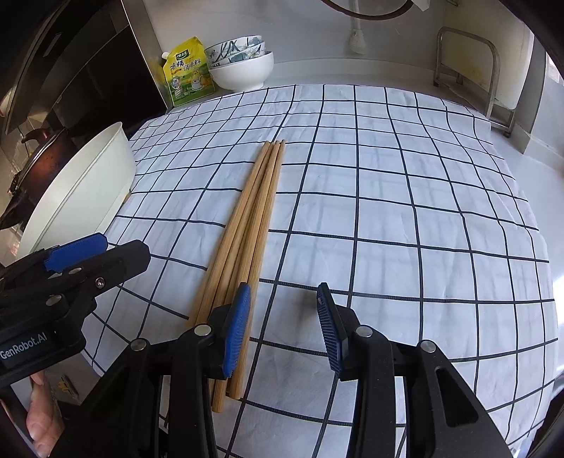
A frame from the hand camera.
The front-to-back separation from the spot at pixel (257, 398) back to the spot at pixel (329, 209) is 6.3 centimetres.
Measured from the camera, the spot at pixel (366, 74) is 35.4 centimetres away.
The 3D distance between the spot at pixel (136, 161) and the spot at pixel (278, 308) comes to 34.9 centimetres.
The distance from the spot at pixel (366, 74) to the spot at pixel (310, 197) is 41.9 centimetres.
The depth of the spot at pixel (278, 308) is 12.6 centimetres.
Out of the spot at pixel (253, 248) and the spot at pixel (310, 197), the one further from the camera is the spot at pixel (310, 197).
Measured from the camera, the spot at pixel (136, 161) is 29.4 centimetres away.
